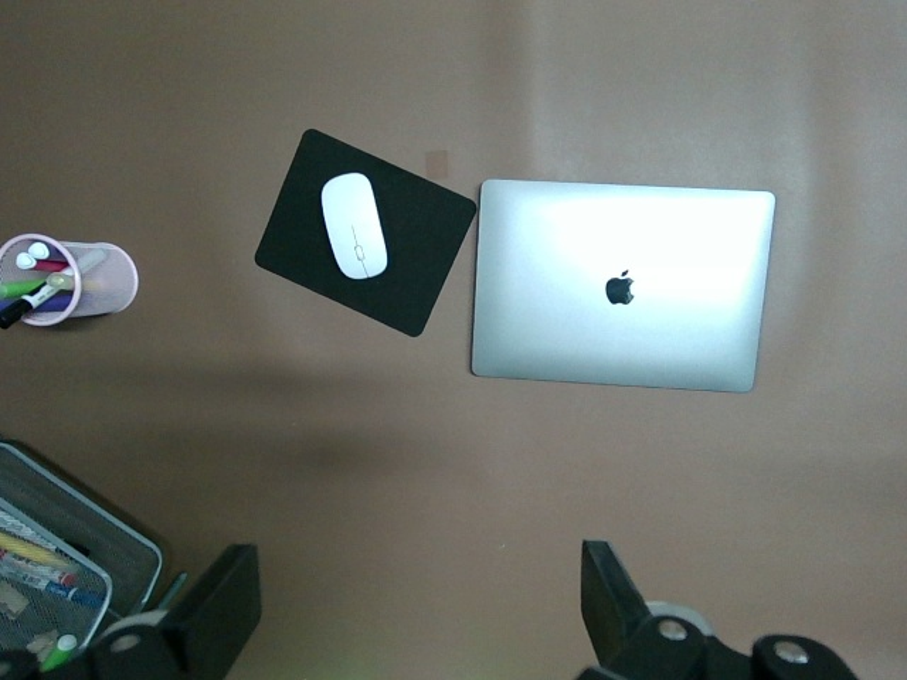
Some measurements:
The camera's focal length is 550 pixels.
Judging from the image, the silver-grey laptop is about 29.9 centimeters long.
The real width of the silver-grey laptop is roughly 20.7 centimeters.
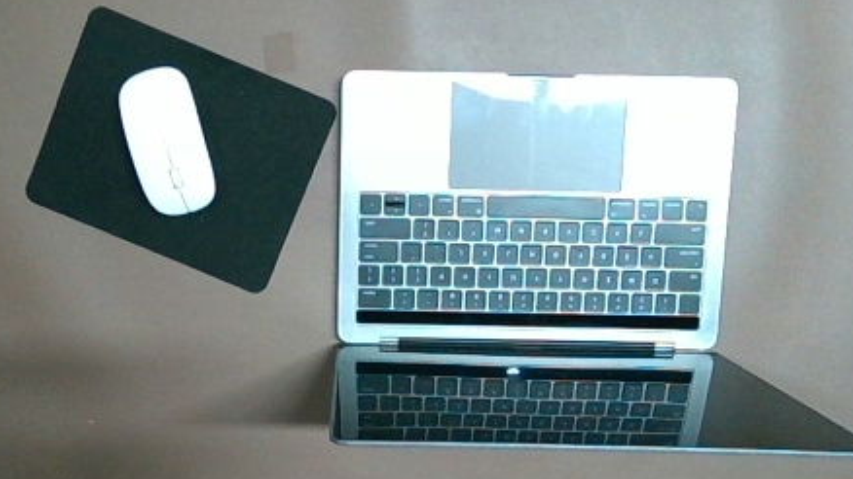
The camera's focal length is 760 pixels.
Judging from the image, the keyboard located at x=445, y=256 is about 27.0 centimeters long.
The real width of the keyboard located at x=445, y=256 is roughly 10.0 centimeters.
